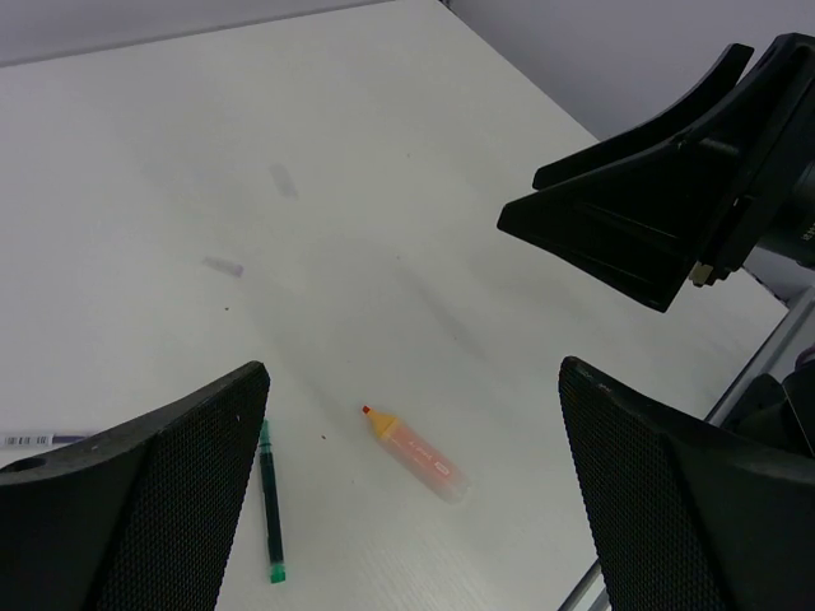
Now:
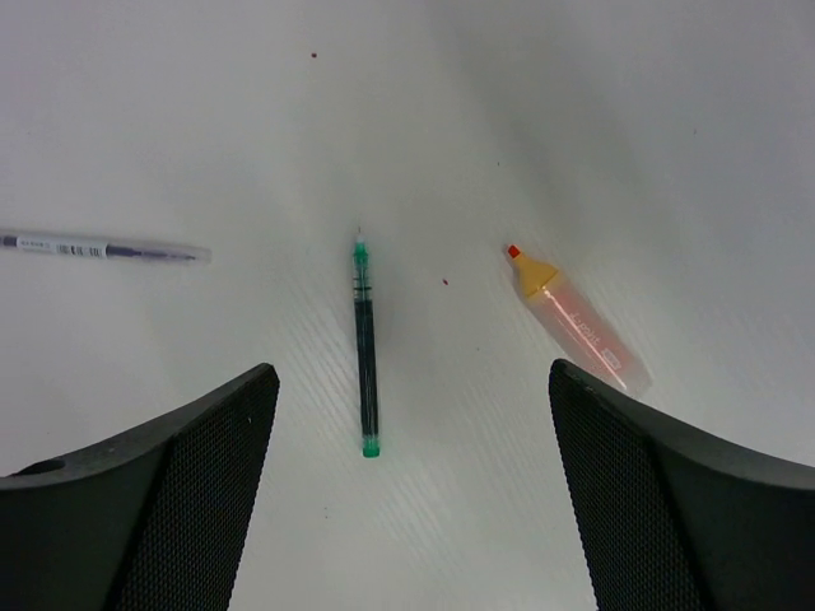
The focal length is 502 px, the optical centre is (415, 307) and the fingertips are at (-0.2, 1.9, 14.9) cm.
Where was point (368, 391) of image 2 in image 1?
[273, 523]
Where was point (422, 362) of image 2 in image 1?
[313, 495]
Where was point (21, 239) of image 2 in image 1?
out of view
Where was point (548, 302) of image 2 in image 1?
[392, 437]
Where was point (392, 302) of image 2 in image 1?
[288, 454]
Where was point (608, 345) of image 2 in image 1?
[438, 459]
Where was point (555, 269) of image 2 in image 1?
[393, 417]
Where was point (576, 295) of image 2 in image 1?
[409, 430]
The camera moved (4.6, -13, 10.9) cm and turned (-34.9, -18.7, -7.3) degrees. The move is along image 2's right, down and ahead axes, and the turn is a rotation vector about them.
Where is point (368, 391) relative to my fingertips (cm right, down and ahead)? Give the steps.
Same point in image 1: (273, 523)
Lens distortion: small
Without the rotation = (273, 523) rotated by (34.9, 18.7, 7.3) degrees = (443, 192)
Shift in y = 192 - 391 = -199 px
Pixels from centre = 192 - 307 = -115 px
Depth = (focal length · move down - pixels from centre · move ahead) / shift = (502 · (-13) - (-115) · 10.9) / (-199) = (-6526 - (-1253.5)) / (-199) = -5272.5 / (-199) = 26.5 cm
Right of the camera = (x - centre x) · depth / focal length = (368 - 415) · 26.5 / 502 = -2.5 cm
Down from the camera = (y - centre y) · depth / focal length = (391 - 307) · 26.5 / 502 = 4.4 cm
Offset = (right, down, depth) - fingertips = (-2.5, 4.4, 26.5) - (-0.2, 1.9, 14.9) = (-2.3, 2.5, 11.6) cm
Is that point where the fingertips would close? no
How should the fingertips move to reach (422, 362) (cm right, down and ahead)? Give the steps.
Same point in image 1: (313, 495)
Lens distortion: small
Without the rotation = (313, 495) rotated by (34.9, 18.7, 7.3) degrees = (482, 173)
Shift in y = 173 - 362 = -189 px
Pixels from centre = 173 - 307 = -134 px
Depth = (focal length · move down - pixels from centre · move ahead) / shift = (502 · (-13) - (-134) · 10.9) / (-189) = (-6526 - (-1460.6)) / (-189) = -5065.4 / (-189) = 26.8 cm
Right of the camera = (x - centre x) · depth / focal length = (422 - 415) · 26.8 / 502 = 0.4 cm
Down from the camera = (y - centre y) · depth / focal length = (362 - 307) · 26.8 / 502 = 2.9 cm
Offset = (right, down, depth) - fingertips = (0.4, 2.9, 26.8) - (-0.2, 1.9, 14.9) = (0.6, 1.0, 11.9) cm
Is that point where the fingertips would close? no
